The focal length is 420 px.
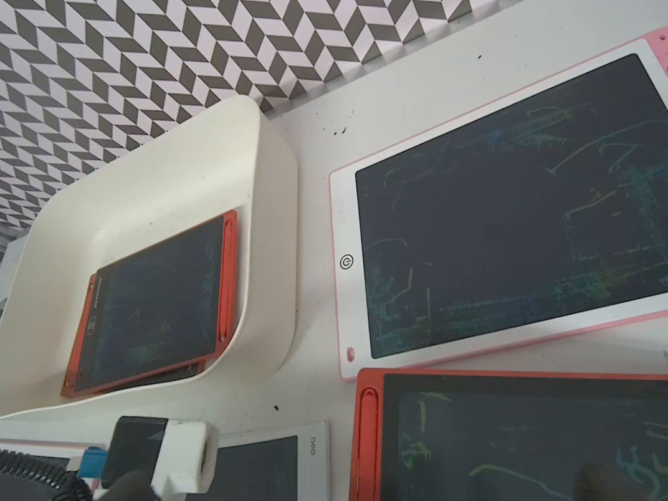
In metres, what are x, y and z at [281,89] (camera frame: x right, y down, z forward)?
(-0.063, -0.181, 0.502)

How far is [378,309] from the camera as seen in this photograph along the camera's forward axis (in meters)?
0.333

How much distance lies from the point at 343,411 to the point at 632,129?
0.279m

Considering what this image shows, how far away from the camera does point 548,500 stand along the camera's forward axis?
221 millimetres

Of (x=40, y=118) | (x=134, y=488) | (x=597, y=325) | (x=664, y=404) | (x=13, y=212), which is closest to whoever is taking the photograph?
(x=134, y=488)

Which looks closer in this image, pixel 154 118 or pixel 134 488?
pixel 134 488

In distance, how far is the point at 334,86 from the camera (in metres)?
0.481

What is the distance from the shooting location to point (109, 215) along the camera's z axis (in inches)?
21.77

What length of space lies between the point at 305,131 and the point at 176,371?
27.0cm

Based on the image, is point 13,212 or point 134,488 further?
point 13,212

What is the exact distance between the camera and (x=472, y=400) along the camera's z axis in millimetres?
250

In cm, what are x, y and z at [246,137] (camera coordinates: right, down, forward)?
(-9.5, -11.5, 45.2)

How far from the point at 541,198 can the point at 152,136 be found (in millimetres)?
492

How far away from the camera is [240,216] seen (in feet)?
1.494

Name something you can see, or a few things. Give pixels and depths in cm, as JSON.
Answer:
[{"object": "small white tablet", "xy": [258, 499], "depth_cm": 31.8}]

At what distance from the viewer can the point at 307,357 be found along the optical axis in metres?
0.347

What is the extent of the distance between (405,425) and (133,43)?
452 mm

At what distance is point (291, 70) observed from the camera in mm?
482
